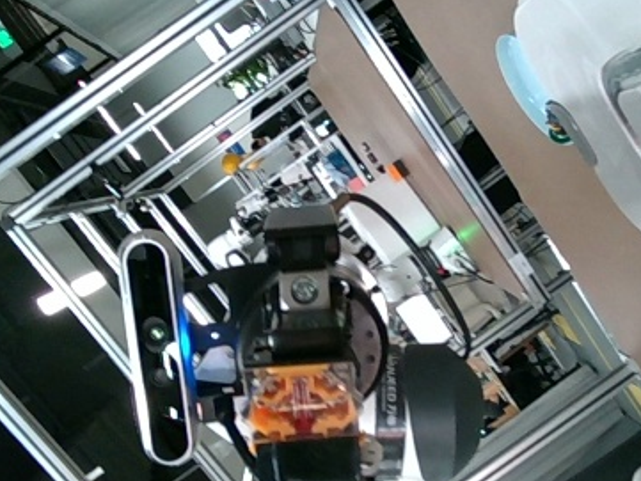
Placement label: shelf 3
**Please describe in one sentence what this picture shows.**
The picture shows a tilted view of a robotics workspace, with robotic equipment in the foreground, metal framing around it, and a tan work surface at the upper right.

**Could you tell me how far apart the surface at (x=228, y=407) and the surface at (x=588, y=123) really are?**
36.1 cm

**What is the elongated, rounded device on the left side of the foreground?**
It appears to be a camera module with a silver rim and a dark front containing lenses.

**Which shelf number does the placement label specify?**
The placement label specifies shelf 3.

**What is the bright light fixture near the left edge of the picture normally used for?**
Illuminating the room

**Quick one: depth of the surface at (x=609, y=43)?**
43.0 cm

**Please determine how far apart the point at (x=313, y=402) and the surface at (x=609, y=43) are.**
34.0 cm

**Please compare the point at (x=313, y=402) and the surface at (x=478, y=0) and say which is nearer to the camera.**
the point at (x=313, y=402)

